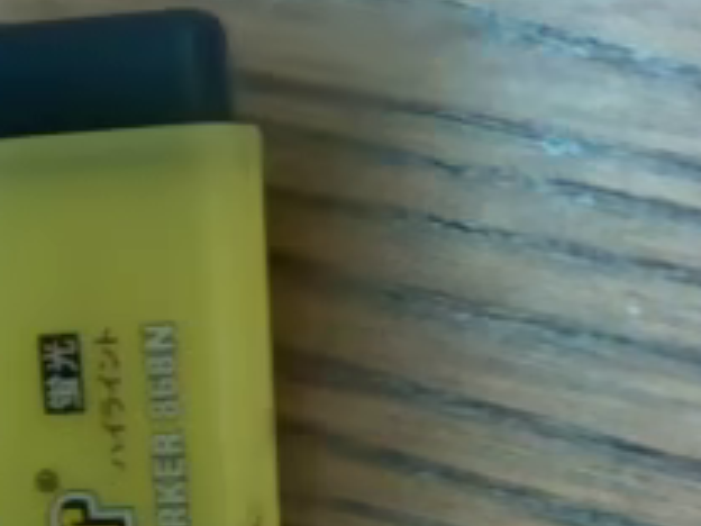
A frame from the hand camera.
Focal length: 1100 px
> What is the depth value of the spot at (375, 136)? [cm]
9.2 cm
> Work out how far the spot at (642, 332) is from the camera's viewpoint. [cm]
9.5 cm
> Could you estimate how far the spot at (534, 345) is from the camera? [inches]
3.7 in
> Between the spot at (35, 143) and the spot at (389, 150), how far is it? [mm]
30 mm
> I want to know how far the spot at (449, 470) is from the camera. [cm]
9.4 cm
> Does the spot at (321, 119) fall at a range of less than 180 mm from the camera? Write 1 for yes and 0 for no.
1
